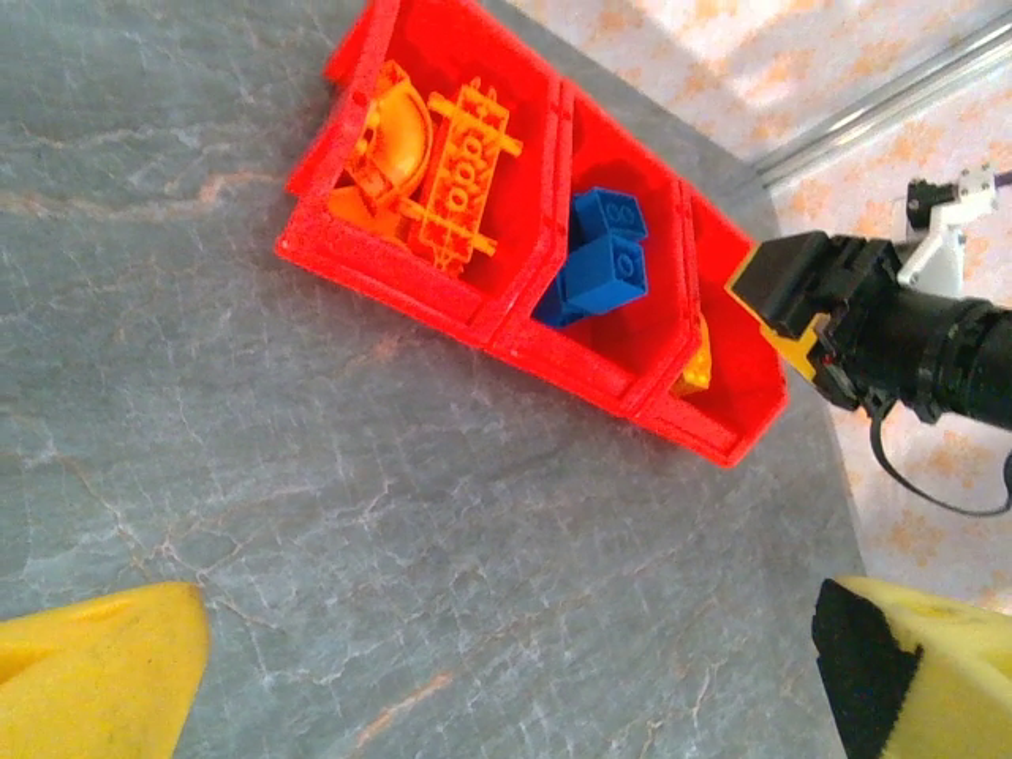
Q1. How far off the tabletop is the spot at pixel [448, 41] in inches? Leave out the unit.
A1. 2.3

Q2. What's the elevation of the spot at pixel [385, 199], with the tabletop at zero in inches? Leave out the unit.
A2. 1.3

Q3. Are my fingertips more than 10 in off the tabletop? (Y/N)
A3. N

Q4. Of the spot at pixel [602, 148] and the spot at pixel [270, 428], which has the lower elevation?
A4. spot at pixel [270, 428]

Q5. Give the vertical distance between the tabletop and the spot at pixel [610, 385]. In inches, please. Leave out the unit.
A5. 1.5

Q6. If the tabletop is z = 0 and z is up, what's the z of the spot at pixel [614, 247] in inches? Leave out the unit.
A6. 3.0

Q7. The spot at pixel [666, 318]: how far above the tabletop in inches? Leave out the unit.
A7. 2.7

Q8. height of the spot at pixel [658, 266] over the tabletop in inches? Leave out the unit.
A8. 2.5

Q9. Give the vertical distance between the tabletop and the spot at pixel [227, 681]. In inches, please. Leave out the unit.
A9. 0.0

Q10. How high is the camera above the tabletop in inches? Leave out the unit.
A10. 10.7

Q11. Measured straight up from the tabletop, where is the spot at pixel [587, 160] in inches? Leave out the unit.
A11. 2.0

